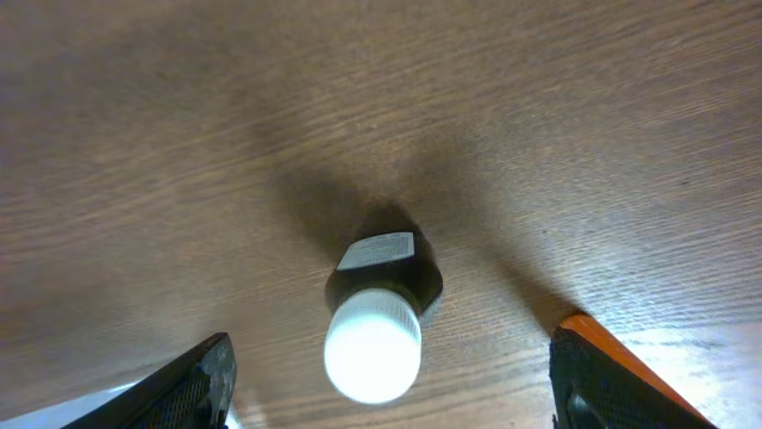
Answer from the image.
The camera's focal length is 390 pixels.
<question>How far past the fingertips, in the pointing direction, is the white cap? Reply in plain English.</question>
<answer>Approx. 0.7 inches.</answer>
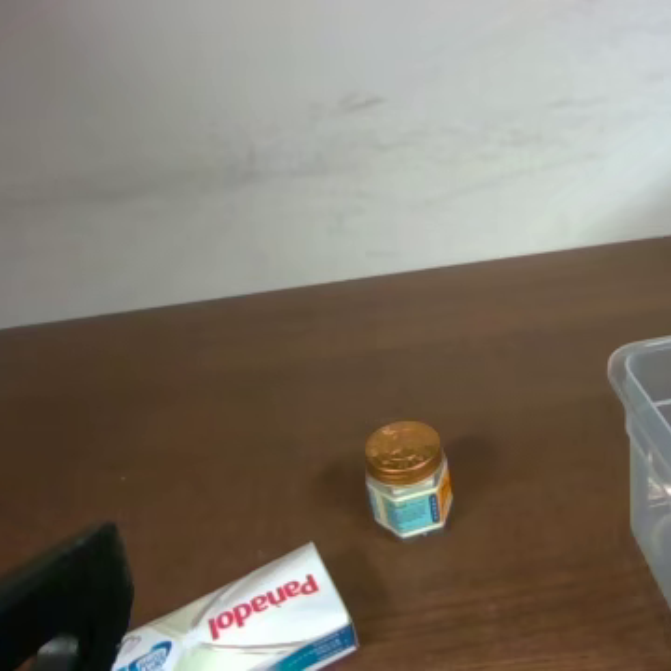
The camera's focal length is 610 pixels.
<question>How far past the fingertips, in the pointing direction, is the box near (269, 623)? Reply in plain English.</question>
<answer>Approx. 4.2 inches.</answer>
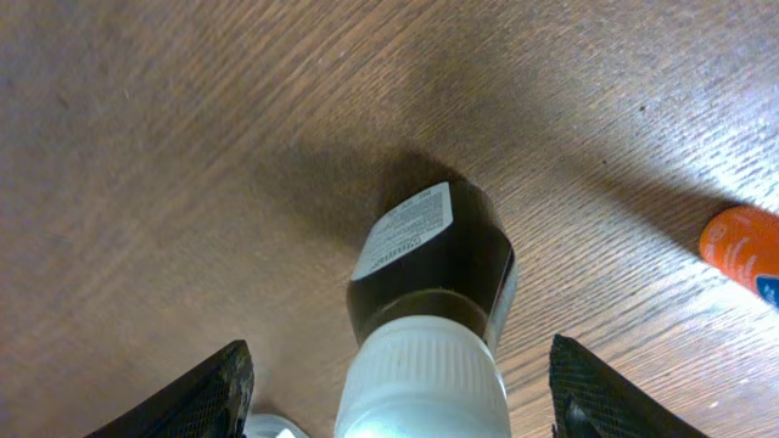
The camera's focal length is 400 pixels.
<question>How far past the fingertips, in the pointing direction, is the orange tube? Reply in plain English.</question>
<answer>Approx. 2.1 inches.</answer>
